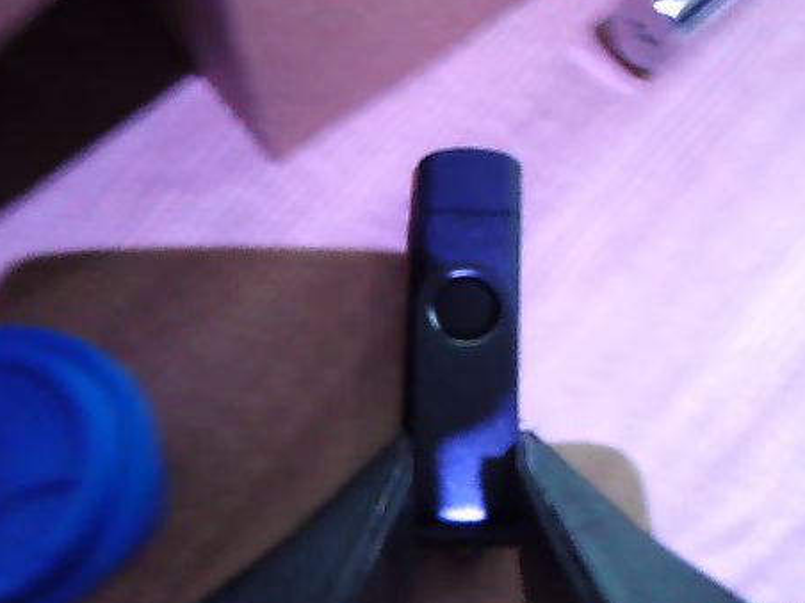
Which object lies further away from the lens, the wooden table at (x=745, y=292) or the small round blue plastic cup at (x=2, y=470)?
The wooden table.
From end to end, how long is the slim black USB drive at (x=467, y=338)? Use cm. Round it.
~7 centimeters.
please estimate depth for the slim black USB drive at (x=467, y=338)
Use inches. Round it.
~5 inches.
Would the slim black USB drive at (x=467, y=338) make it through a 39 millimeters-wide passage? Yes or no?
Yes.
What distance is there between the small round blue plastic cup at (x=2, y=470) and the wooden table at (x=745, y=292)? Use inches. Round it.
~5 inches.
